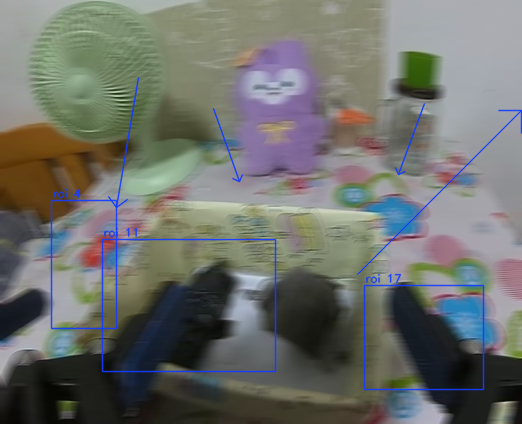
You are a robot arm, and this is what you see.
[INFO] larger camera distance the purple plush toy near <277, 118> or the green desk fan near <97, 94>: purple plush toy
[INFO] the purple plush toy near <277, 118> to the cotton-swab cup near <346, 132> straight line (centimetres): 12
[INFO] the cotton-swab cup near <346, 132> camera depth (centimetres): 46
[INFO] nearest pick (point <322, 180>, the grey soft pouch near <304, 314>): grey soft pouch near <304, 314>
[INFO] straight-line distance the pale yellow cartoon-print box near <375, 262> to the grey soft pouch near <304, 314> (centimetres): 7
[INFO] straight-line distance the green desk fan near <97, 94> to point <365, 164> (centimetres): 41
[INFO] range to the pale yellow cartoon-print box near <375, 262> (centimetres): 19
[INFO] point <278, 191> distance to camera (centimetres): 43
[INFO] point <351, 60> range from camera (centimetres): 45
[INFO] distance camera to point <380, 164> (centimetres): 45
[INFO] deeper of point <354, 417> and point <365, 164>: point <365, 164>
